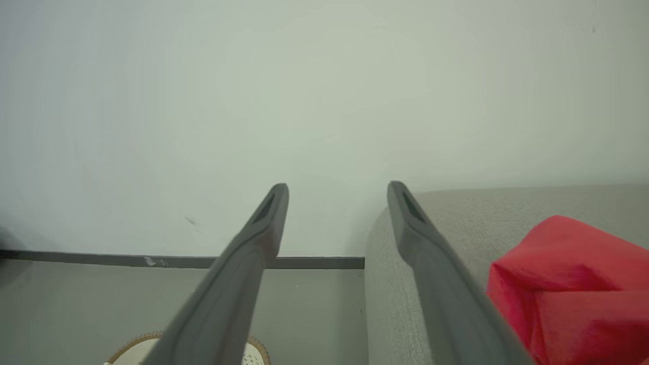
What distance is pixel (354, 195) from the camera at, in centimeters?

56.0 centimeters

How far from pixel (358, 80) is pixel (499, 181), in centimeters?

35.8 centimeters

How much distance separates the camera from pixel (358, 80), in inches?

16.9 inches

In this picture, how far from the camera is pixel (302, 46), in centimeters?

40.6 centimeters

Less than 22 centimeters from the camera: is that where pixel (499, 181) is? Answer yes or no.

no

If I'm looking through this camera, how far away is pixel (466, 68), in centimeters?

40.5 centimeters

